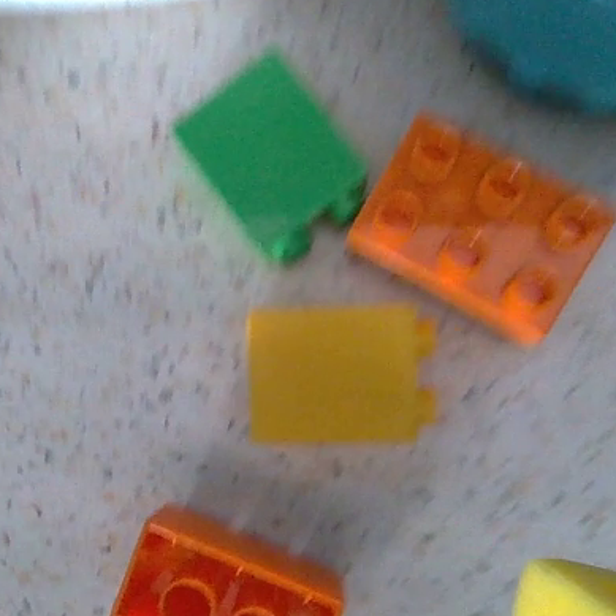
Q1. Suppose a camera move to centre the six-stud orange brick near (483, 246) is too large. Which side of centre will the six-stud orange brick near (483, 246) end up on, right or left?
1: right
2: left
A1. 2

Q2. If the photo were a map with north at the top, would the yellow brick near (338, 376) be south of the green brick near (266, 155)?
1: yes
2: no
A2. 1

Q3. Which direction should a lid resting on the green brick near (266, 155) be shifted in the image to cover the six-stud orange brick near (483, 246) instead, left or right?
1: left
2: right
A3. 2

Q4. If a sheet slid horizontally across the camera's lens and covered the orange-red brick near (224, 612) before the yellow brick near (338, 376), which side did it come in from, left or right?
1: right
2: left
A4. 2

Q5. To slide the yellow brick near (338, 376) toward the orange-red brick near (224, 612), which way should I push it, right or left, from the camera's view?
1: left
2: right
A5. 1

